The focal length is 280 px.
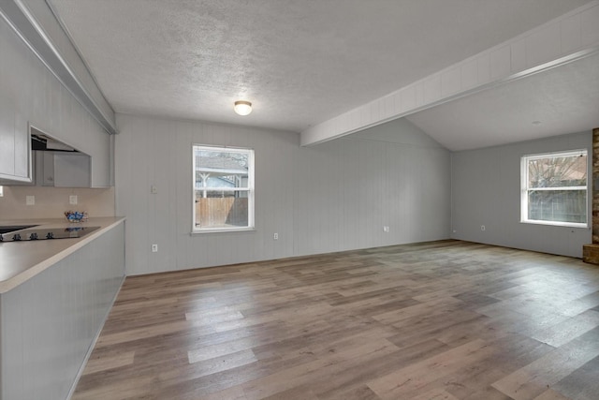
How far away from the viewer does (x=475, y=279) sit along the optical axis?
4.21 m

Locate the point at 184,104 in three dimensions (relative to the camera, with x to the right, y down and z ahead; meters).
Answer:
(-1.61, -1.34, 3.93)

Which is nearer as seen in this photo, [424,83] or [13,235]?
[13,235]

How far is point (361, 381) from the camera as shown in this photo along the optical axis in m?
1.93

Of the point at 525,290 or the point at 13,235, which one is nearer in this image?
the point at 13,235

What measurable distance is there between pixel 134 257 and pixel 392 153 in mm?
5888

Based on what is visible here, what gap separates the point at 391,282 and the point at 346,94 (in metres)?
2.70

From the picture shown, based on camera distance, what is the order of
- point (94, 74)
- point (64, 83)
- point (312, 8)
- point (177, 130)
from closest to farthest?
point (312, 8)
point (64, 83)
point (94, 74)
point (177, 130)

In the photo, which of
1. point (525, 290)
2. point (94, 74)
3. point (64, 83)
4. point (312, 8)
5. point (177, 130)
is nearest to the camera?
point (312, 8)

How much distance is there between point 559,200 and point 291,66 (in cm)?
663

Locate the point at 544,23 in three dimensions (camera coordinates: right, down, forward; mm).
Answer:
(1843, -1325, 2111)

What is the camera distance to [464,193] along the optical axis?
25.2 feet

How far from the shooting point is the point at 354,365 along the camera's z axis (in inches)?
83.2

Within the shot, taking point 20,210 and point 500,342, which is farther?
point 20,210

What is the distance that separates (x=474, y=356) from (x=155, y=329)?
280 cm

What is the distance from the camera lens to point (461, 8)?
1972 mm

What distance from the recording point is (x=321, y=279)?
13.8 feet

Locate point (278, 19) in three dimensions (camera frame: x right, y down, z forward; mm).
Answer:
(-156, -1336, 2074)

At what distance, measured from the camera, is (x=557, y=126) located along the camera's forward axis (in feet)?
18.1

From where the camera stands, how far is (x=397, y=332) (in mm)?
2629

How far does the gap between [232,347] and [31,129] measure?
2161 mm

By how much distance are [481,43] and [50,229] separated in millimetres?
4230

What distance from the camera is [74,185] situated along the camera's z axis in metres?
3.20
